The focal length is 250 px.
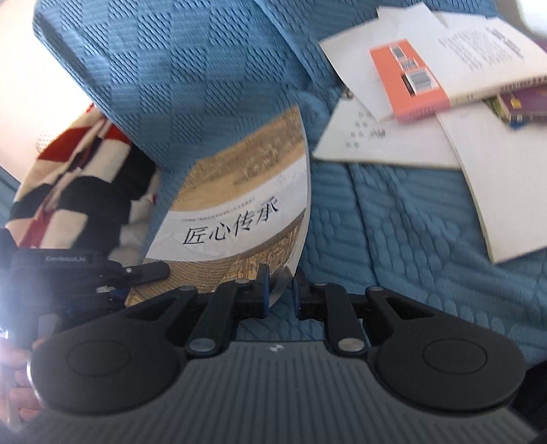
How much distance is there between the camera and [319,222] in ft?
0.695

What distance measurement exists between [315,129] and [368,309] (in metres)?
0.237

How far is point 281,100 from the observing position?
361mm

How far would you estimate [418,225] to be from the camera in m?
0.160

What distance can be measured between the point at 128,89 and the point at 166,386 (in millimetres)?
474

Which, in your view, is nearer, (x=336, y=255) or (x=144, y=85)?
(x=336, y=255)

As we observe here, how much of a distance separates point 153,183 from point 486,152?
1.792 ft

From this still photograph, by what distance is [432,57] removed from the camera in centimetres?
19.9

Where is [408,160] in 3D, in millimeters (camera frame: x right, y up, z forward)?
(109, 44, 190)

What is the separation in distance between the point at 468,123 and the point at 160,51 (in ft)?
1.368

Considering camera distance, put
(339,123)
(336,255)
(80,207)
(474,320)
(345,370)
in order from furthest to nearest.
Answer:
1. (80,207)
2. (339,123)
3. (336,255)
4. (474,320)
5. (345,370)

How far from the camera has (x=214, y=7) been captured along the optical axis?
10.10 inches

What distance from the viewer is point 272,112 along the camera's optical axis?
1.188 ft

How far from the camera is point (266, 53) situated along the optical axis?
12.31 inches

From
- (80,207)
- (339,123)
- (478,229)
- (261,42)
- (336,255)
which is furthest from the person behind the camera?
(80,207)

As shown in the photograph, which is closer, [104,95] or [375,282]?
[375,282]

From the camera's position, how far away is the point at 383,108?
0.774ft

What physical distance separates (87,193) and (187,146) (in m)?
0.214

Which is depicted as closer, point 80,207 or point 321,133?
point 321,133

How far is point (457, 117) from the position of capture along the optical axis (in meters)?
0.174

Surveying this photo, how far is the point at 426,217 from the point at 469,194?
3.9cm

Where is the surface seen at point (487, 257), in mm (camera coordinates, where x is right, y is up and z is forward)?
(131, -28, 118)

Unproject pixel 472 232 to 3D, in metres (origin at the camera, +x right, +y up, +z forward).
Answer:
(0.128, -0.013, 0.132)
